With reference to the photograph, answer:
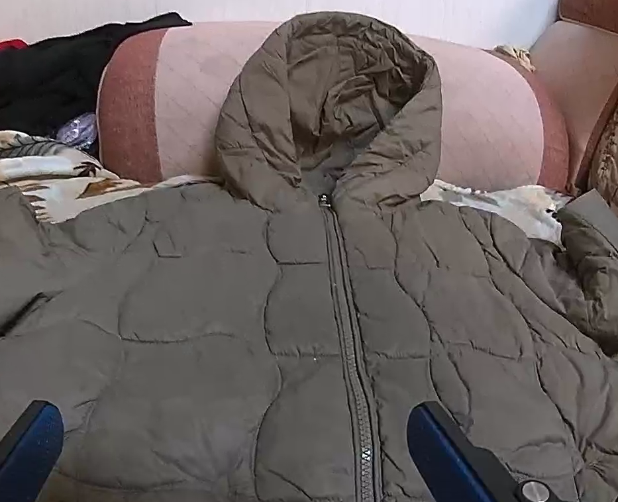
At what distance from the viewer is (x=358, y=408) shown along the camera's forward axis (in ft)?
0.738

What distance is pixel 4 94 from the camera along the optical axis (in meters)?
0.532

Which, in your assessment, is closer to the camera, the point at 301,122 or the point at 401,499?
the point at 401,499

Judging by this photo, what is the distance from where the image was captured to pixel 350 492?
0.588 feet

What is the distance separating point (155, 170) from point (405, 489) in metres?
0.510

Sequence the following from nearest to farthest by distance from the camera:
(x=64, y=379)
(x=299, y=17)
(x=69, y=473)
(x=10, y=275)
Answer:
(x=69, y=473) < (x=64, y=379) < (x=10, y=275) < (x=299, y=17)

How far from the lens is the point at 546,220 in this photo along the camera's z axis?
526 millimetres

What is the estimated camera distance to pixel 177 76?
51.5 centimetres

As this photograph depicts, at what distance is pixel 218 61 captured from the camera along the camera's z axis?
526 millimetres

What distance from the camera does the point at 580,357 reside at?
0.271 meters

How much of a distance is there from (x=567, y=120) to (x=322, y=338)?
0.720 meters

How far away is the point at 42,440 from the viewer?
0.256 ft

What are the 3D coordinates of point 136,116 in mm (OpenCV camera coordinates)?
(-237, -197, 519)

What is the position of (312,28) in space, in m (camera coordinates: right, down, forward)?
(0.015, -0.278, 0.456)

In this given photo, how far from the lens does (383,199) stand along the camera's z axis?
0.425 metres

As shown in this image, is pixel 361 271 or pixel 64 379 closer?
pixel 64 379

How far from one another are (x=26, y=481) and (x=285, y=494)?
138 mm

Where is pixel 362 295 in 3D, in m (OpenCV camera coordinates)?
(0.042, 0.034, 0.313)

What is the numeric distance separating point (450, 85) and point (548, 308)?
1.321 feet

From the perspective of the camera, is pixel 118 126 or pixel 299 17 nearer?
pixel 299 17

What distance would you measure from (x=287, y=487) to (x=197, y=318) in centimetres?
13.1

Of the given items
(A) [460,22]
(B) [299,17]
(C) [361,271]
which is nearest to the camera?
(C) [361,271]

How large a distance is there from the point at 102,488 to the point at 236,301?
6.33 inches
